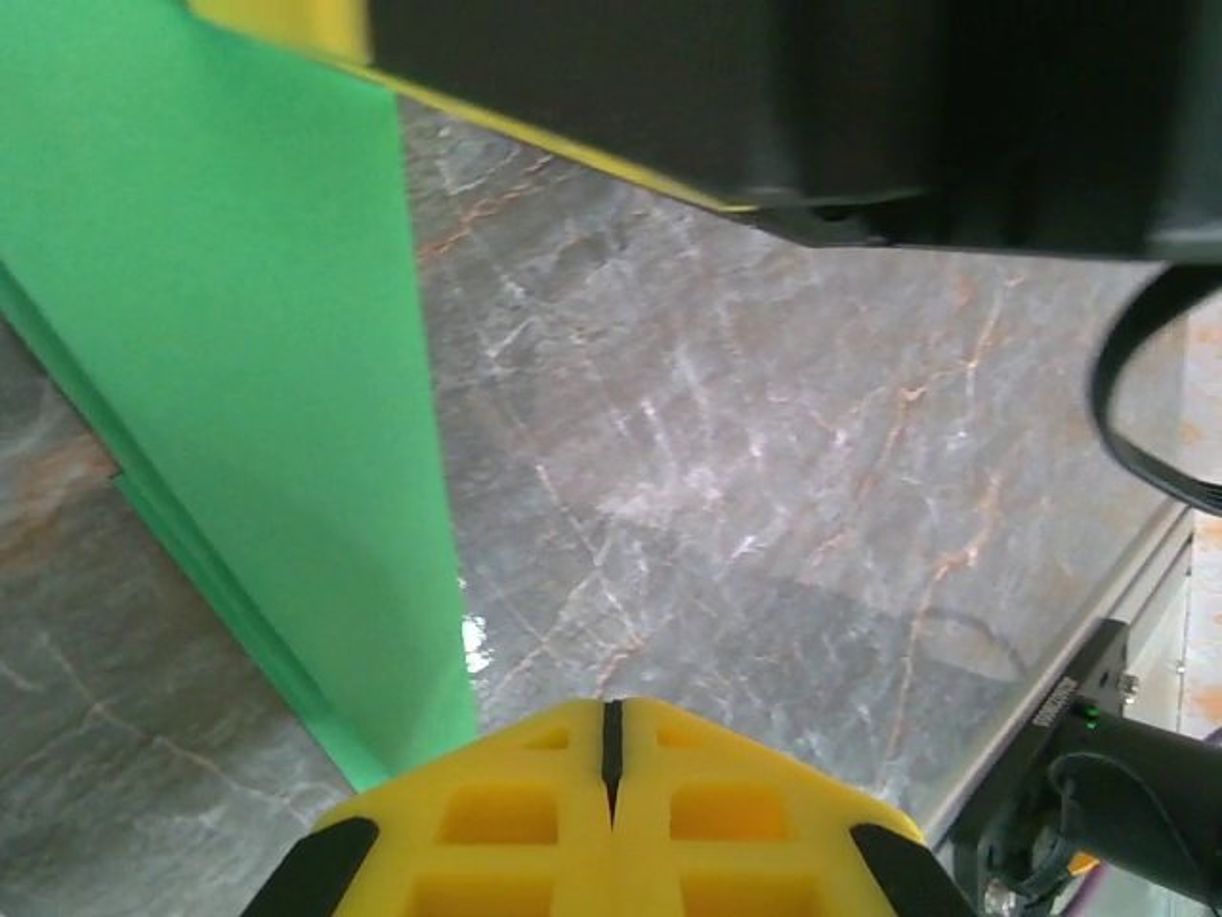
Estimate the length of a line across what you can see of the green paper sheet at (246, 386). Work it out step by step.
Real span ≈ 4.2 cm
Endpoints: (83, 408), (426, 362)
Apparent span = sqrt((426 - 83)^2 + (408 - 362)^2) = 346 px
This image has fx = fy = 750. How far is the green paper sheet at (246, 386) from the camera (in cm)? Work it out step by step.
Depth = focal length * real span / apparent span = 750 * 4.2 / 346 = 9.1 cm
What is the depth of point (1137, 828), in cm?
29.9
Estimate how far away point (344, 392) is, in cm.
9.9
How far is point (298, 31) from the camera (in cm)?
6.2
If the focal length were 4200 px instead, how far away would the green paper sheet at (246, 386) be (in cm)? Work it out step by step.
Depth = focal length * real span / apparent span = 4200 * 4.2 / 346 = 51.0 cm
